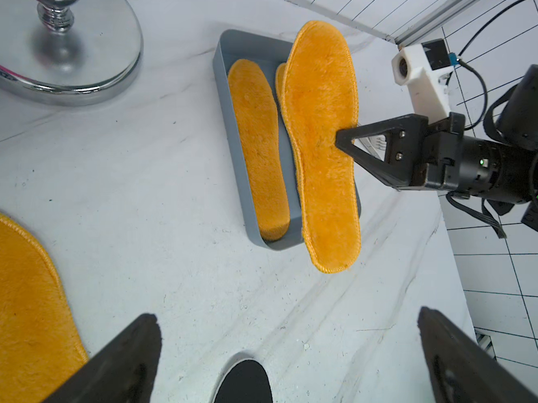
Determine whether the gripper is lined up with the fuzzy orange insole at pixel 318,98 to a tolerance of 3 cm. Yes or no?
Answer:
No
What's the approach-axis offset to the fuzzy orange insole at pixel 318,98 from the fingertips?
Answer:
About 20.5 cm, forward only.
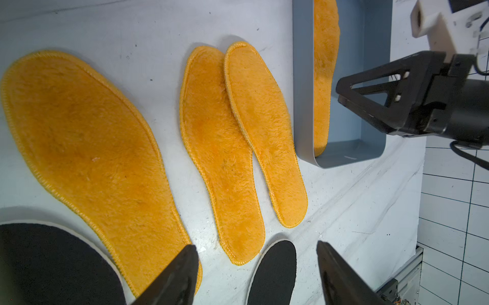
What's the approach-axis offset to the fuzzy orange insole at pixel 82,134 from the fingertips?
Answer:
About 6.2 cm, forward only.
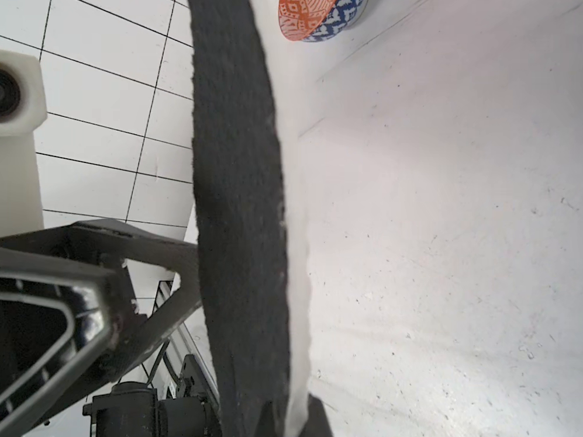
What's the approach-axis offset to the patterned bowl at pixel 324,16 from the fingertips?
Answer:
About 33.3 cm, forward only.
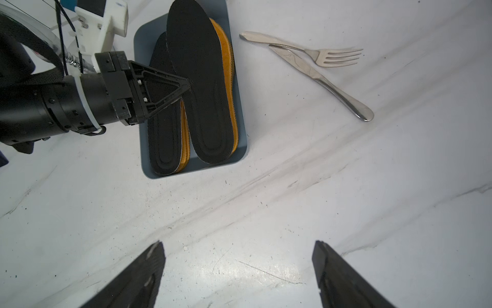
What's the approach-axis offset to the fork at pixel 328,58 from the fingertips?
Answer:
About 23.5 cm, forward only.
